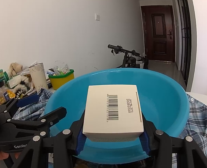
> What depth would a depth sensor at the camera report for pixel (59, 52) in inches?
33.5 in
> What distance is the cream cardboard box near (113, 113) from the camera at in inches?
3.5 in
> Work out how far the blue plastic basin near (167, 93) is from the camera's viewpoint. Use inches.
9.5 in
